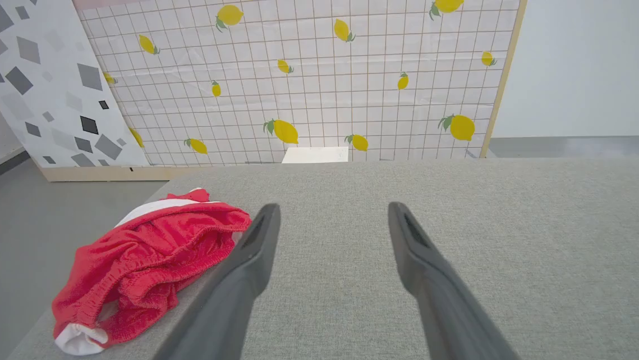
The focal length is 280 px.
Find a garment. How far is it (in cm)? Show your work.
Pixel: (171, 239)
Opposite edges: (114, 228), (173, 307)
Span in the image = √((173 − 114)² + (307 − 228)²) = 99 px
Physical span ≈ 9.1 cm
Depth = focal length × physical span / span in the image = 280 × 9.1 / 99 = 25.7 cm
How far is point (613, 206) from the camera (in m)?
0.32
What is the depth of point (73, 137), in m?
1.05
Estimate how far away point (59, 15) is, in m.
0.78
